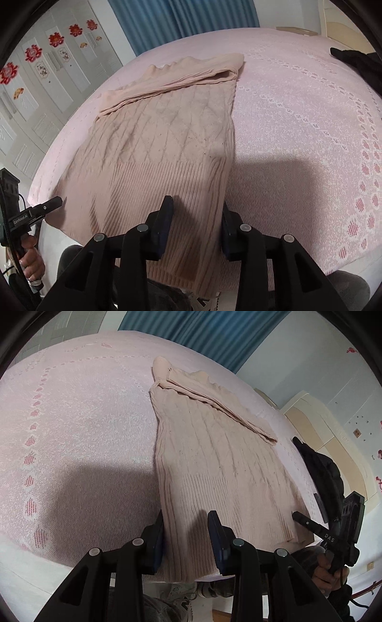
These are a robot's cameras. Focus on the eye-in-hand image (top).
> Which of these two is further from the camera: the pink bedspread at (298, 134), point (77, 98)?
Point (77, 98).
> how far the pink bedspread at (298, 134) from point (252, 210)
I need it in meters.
0.105 m.
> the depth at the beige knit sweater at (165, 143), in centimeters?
17.0 cm.
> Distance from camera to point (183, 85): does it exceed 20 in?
No.
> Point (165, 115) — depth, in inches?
8.3 in.
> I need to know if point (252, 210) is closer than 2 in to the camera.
No.
